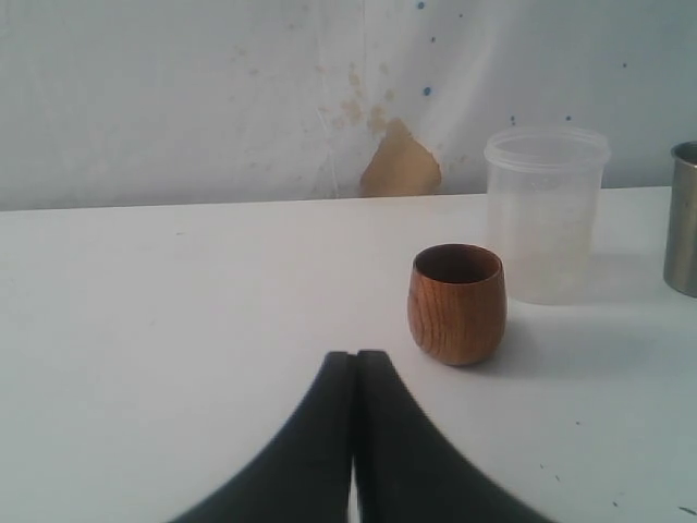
Check whether the distance from the camera to the steel tumbler at (683, 218) is below 300 mm. Write 1 for yes and 0 for no.
0
Check whether the distance from the camera to the wooden cup at (457, 303) is below 180 mm. Write 1 for yes and 0 for no.
0
Check whether the distance from the camera to the spot at (96, 181) is below 400 mm. Write 1 for yes and 0 for no.
0
